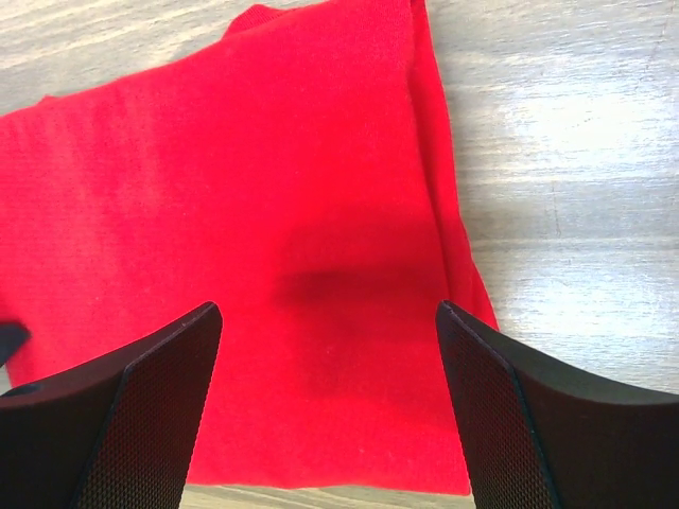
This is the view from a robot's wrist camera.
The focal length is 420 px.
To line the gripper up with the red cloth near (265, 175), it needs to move 2.6 cm left.
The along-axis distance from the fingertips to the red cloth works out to 6.0 cm.
